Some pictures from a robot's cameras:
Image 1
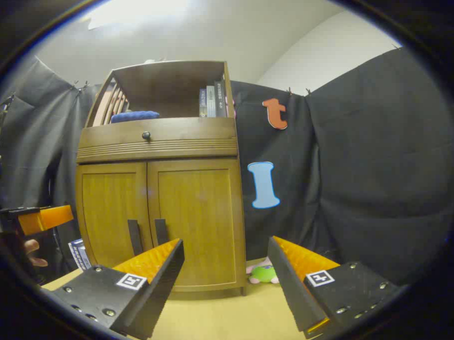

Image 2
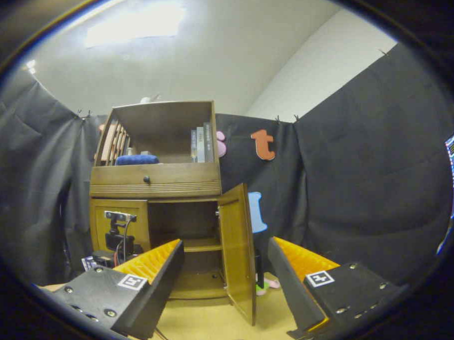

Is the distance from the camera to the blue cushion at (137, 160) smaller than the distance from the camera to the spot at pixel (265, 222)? yes
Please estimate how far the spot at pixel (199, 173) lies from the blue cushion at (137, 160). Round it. 28 centimeters
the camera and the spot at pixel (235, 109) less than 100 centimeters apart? no
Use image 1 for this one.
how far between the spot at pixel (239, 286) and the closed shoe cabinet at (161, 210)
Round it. 41 centimeters
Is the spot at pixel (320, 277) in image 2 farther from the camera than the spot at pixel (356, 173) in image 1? no
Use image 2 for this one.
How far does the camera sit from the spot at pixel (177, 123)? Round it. 95 centimeters
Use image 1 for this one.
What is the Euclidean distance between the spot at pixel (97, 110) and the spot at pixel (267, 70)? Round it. 256 centimeters
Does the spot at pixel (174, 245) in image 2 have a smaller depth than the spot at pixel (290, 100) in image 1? yes
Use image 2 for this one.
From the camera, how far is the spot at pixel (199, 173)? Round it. 62 centimeters
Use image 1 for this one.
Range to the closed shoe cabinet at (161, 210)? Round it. 42 centimeters
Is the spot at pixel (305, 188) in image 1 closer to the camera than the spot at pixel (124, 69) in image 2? yes
